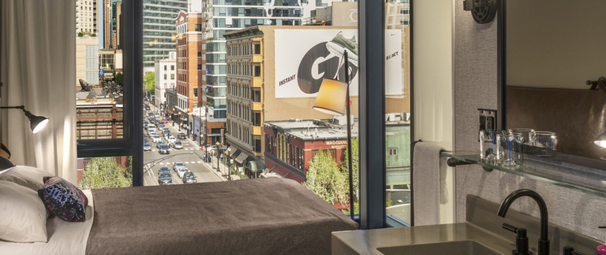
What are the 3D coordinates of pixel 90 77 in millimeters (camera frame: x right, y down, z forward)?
(-1601, -375, 4730)

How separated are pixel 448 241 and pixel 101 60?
11.2 feet

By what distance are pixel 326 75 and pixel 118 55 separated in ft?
5.46

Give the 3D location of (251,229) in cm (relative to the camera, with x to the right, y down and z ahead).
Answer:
(-25, 50, 311)

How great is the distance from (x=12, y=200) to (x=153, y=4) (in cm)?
233

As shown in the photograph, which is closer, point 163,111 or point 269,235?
point 269,235

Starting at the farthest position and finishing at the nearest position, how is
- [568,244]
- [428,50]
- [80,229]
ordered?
[428,50] → [80,229] → [568,244]

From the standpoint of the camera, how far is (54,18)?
14.6ft

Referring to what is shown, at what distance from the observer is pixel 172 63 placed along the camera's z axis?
4.97 m

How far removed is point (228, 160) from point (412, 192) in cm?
211

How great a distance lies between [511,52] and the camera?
2278 millimetres

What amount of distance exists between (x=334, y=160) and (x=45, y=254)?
9.39ft

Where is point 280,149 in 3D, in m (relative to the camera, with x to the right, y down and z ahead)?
(-0.19, 0.18, 5.29)

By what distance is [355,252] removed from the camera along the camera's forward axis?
6.65 ft

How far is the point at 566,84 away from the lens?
1964 millimetres

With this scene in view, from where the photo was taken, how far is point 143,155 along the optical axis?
4.90m

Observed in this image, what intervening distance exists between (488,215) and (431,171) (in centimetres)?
96

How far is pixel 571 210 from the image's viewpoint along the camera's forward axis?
1.95 m

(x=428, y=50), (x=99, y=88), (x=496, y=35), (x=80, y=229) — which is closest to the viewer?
(x=496, y=35)

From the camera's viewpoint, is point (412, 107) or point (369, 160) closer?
point (412, 107)

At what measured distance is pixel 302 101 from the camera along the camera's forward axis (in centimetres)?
523

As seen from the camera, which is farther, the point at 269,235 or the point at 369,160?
the point at 369,160

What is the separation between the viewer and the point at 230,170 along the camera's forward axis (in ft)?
17.3
